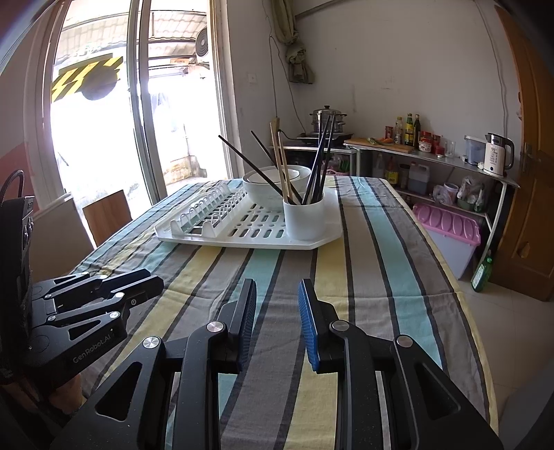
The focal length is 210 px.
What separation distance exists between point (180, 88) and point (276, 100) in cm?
203.3

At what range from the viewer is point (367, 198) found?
50.6 centimetres

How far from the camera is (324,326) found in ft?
0.259

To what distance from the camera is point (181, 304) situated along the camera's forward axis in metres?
0.254

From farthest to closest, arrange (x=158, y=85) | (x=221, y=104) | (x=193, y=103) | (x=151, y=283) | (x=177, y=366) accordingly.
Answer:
(x=193, y=103), (x=158, y=85), (x=221, y=104), (x=151, y=283), (x=177, y=366)

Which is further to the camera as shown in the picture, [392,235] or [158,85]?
[158,85]

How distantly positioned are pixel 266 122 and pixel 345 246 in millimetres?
1521

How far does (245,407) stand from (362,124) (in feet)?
6.149

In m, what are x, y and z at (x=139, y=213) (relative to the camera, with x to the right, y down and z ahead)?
(-0.899, -0.123, 1.199)

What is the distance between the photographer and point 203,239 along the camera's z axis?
1.246ft

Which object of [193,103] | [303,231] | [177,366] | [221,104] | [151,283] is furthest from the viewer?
[193,103]

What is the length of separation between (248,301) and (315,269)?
211 mm

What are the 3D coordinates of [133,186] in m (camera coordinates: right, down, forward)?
(-0.915, -0.299, 1.134)

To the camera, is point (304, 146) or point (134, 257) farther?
point (304, 146)

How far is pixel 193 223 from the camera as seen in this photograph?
0.444 meters

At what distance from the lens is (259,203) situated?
455 millimetres

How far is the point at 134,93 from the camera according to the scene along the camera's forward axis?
2.898 ft

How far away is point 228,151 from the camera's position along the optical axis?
152.5 cm

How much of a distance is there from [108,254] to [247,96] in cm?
145.5

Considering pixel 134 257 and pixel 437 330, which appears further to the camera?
pixel 134 257

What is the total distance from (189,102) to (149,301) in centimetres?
333.8

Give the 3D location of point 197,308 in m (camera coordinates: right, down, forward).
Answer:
(-0.099, 0.098, 0.248)

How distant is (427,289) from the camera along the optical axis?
22.7 cm
